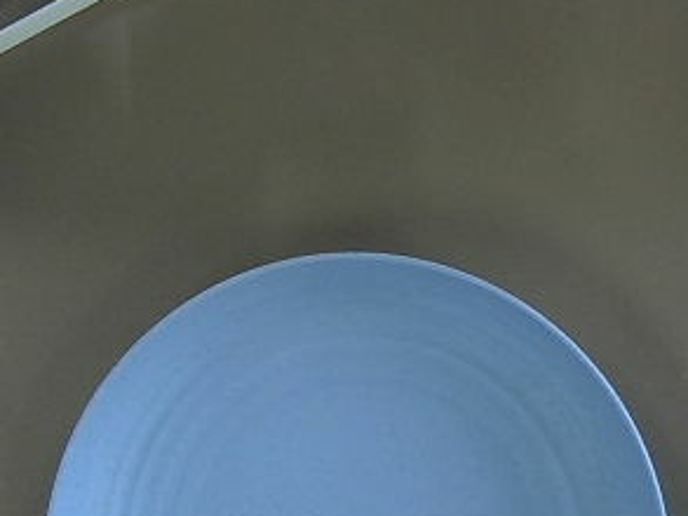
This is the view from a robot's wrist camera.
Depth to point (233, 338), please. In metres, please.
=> 0.413 metres
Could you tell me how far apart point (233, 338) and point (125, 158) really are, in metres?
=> 0.087 metres
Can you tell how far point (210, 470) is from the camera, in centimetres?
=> 42.0 centimetres
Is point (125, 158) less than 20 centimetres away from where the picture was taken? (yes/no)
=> no
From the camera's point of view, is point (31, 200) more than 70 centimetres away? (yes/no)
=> no
